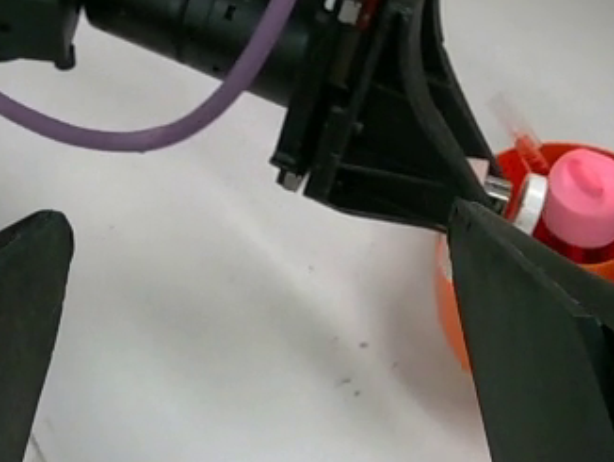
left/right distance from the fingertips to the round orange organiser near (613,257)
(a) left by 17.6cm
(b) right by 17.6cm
b

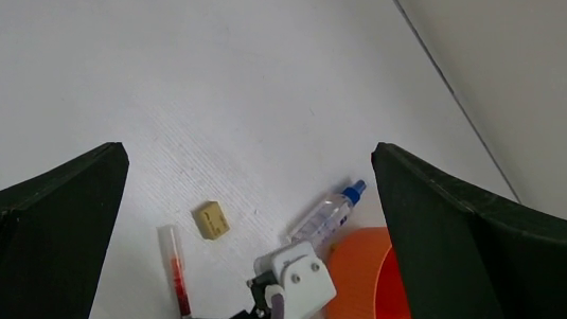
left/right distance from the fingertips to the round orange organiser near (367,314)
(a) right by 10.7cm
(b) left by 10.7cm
a

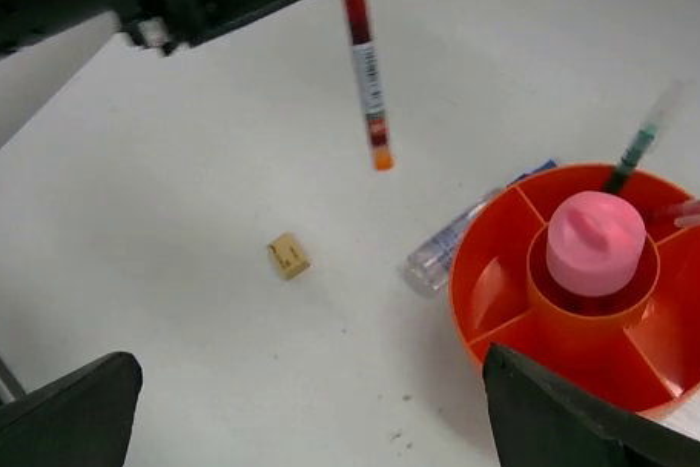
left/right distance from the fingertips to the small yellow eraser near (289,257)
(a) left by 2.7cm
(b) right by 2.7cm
a

